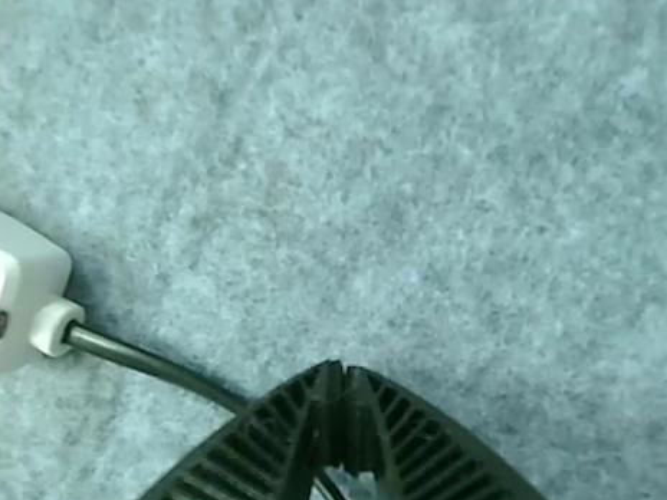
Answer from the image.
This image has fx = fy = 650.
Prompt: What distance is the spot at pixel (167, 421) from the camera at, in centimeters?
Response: It's 14.7 centimeters away.

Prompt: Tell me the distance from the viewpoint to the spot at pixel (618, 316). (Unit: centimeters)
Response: It's 11.5 centimeters away.

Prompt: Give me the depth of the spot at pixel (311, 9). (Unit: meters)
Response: It's roughly 0.129 meters from the lens.

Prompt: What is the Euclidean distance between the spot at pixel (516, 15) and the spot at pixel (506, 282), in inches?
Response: Best guess: 1.9 inches.

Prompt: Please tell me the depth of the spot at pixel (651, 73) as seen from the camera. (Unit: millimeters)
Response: Looks like 111 millimeters.

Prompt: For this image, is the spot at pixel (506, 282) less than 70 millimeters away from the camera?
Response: no

